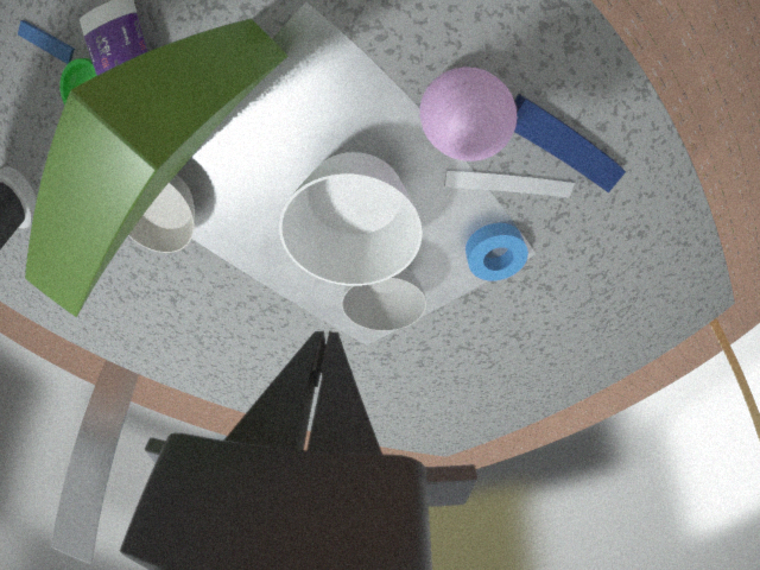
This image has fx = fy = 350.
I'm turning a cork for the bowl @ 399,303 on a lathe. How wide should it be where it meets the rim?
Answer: around 82 millimeters
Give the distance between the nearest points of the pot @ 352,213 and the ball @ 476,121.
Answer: around 38 millimeters
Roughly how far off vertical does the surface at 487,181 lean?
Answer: around 90°
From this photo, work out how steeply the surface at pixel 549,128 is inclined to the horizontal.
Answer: around 0°
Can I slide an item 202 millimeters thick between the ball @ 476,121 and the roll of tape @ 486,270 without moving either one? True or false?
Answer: false
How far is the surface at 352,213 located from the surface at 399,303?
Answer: around 122 millimeters
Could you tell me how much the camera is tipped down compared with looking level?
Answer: around 43°
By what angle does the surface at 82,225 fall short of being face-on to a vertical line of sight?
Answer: around 0°
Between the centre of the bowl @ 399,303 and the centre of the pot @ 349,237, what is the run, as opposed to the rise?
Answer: around 104 millimeters
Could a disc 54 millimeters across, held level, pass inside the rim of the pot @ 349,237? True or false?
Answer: true
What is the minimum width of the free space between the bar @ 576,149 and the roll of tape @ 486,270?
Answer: around 86 millimeters
